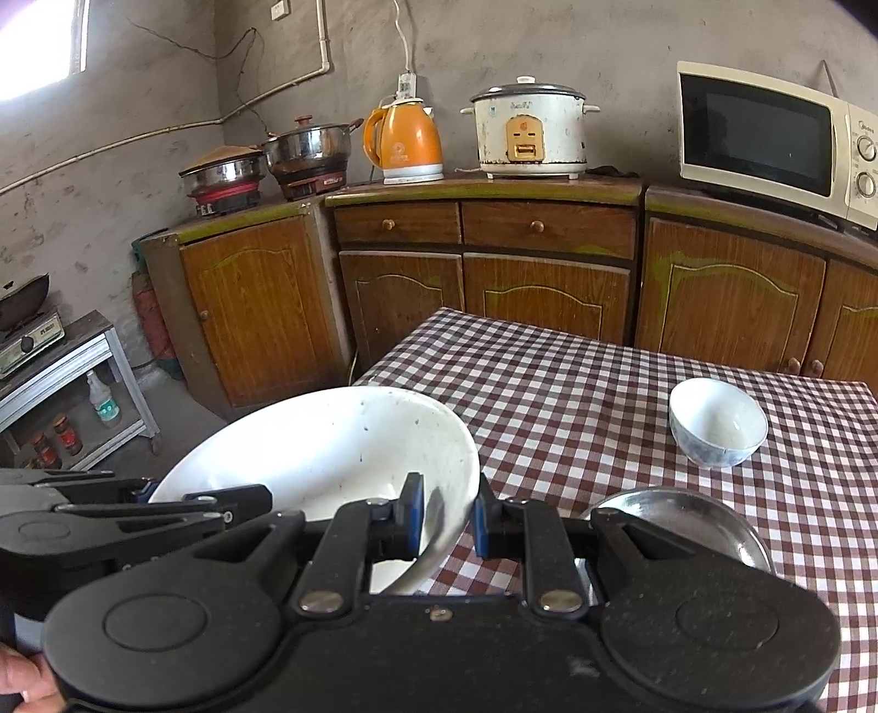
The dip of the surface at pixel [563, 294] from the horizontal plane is 87°.
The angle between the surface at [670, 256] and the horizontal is 88°.
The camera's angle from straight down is 60°.
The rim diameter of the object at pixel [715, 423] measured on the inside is 0.120m.
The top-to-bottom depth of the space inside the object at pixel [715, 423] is 0.052m.
